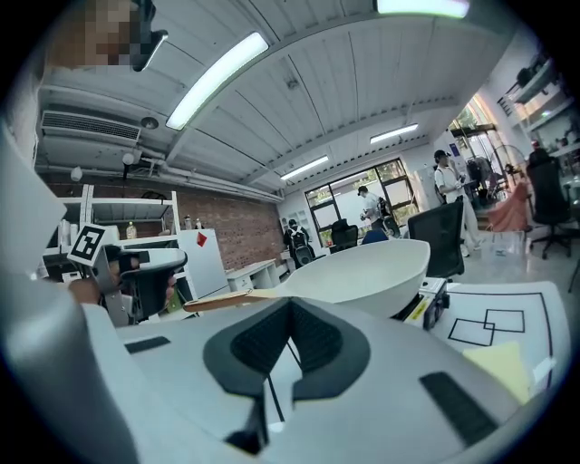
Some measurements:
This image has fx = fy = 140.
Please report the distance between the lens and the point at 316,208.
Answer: 4.277 metres.
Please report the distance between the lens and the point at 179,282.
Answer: 1.439 metres.
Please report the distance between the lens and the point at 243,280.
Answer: 2.067 metres.
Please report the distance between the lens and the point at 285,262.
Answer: 4.185 metres.
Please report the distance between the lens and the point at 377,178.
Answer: 3.632 metres.
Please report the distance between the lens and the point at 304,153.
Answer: 2.651 metres.
